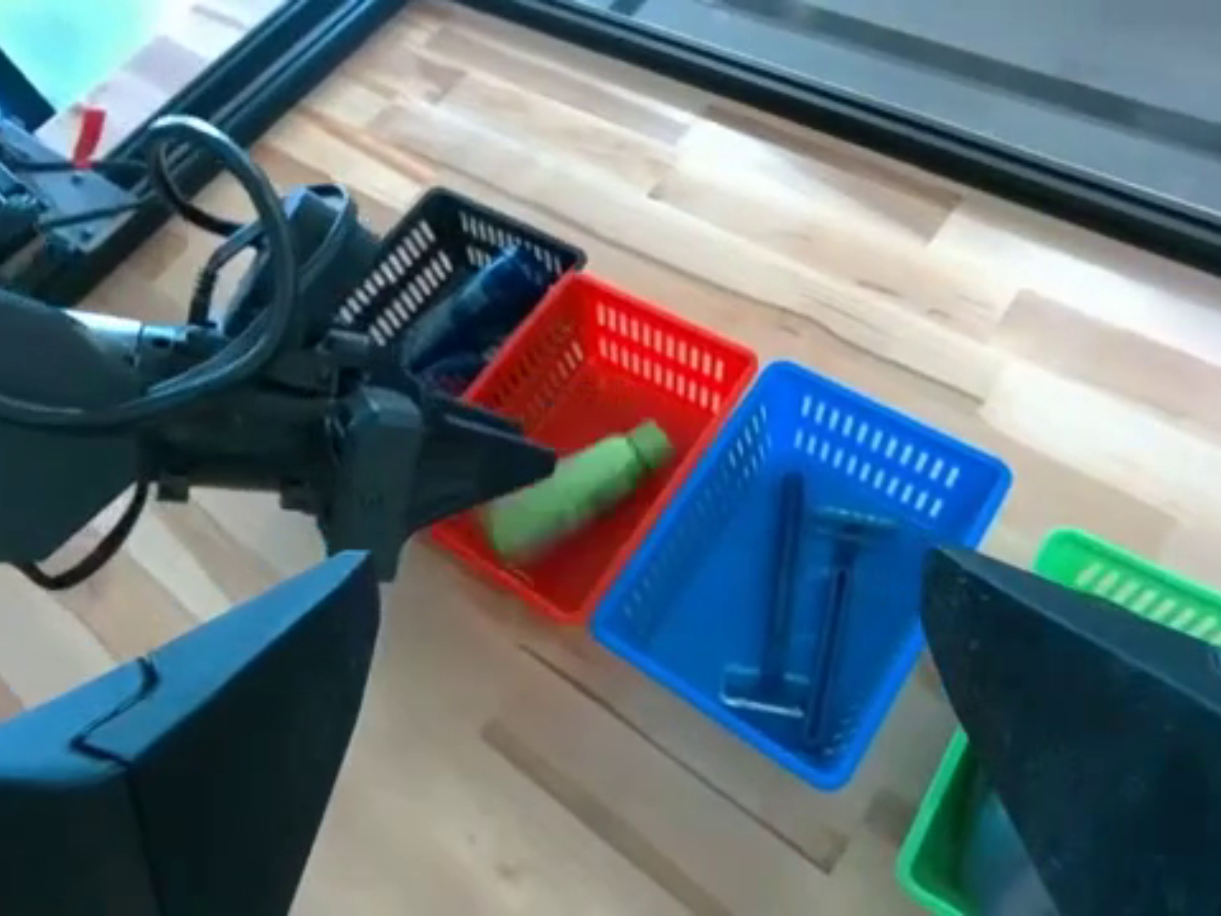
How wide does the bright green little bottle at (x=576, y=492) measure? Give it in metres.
0.032
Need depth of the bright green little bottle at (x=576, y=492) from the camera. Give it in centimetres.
37.6
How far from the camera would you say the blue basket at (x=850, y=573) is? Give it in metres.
0.381
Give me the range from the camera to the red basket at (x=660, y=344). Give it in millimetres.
417
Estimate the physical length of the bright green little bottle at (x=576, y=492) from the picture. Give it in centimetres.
9.9
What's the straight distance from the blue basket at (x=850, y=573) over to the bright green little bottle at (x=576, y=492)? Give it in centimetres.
13.2
